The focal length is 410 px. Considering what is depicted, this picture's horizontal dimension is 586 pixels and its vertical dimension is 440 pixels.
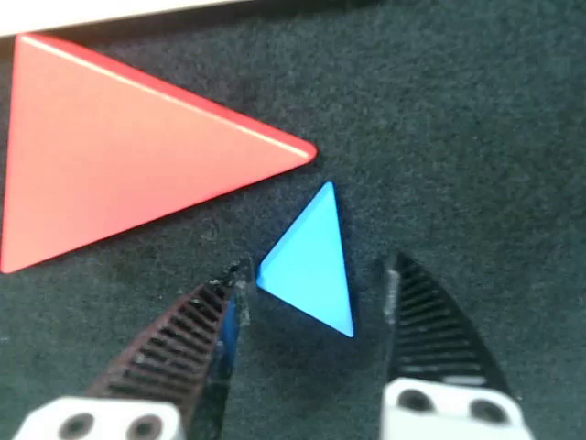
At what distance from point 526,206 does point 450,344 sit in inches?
1.73

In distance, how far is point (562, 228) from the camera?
111 mm

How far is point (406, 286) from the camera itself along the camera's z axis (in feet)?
0.354

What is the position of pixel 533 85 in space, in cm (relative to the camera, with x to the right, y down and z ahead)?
(5.6, -2.9, 9.5)

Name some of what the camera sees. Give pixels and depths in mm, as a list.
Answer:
- small light-blue triangle [311, 267]: 119 mm

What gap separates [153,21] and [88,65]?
0.018 meters

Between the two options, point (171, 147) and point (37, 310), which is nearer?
point (171, 147)

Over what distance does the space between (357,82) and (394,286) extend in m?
0.052

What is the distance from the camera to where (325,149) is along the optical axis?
0.345 ft

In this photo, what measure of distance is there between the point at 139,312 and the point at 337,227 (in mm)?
69

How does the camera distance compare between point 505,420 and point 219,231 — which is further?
point 219,231

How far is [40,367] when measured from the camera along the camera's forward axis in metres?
0.147

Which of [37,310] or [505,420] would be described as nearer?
[505,420]

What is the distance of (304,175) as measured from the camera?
0.357 feet

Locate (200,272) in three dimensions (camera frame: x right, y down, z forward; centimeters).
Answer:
(-2.6, 1.8, 12.5)

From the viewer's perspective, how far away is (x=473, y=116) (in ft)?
0.327

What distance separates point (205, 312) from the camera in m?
0.102

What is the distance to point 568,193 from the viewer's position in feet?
0.350
